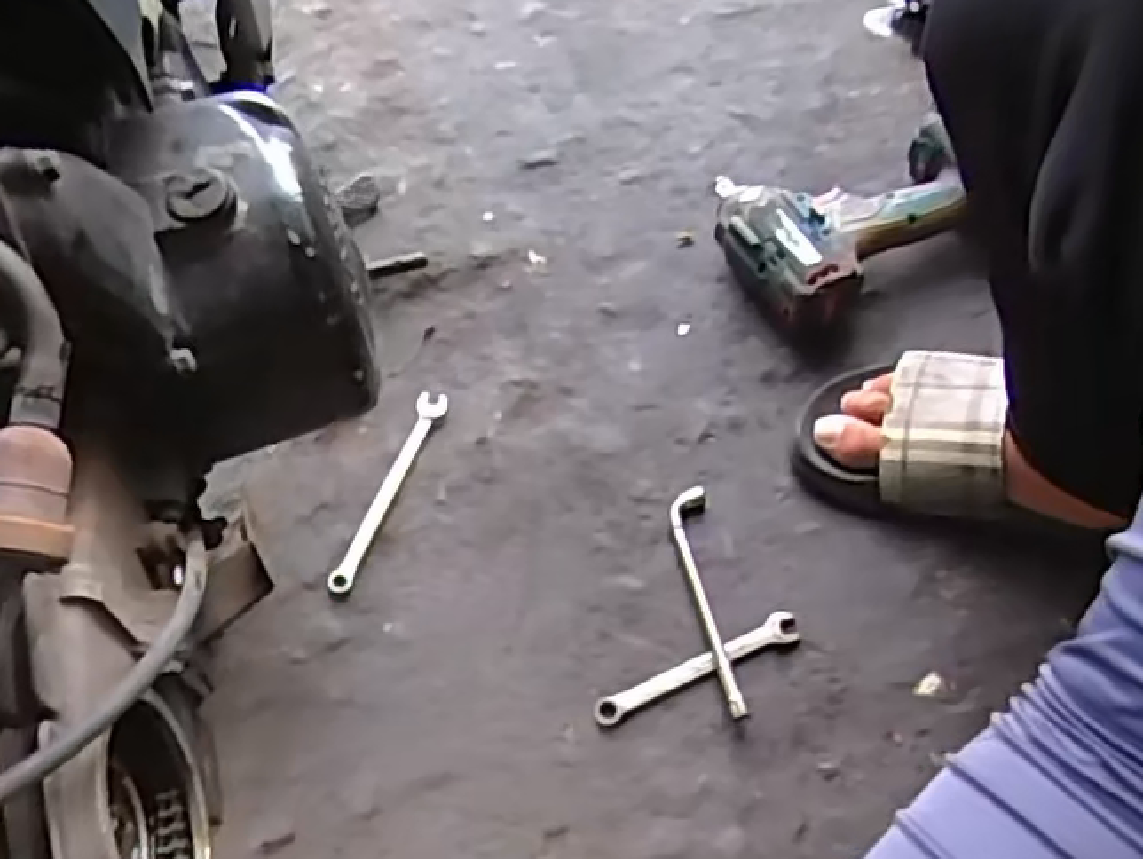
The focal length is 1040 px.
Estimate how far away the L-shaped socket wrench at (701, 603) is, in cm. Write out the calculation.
Edge pixels: (687, 490), (731, 719)
Physical size across the line of sight ≈ 15.0 cm
Size in pixels = √((731 − 687)² + (719 − 490)²) = 233 px
Depth = focal length × physical size ÷ size in pixels = 1040 × 15.0 ÷ 233 = 67.0 cm
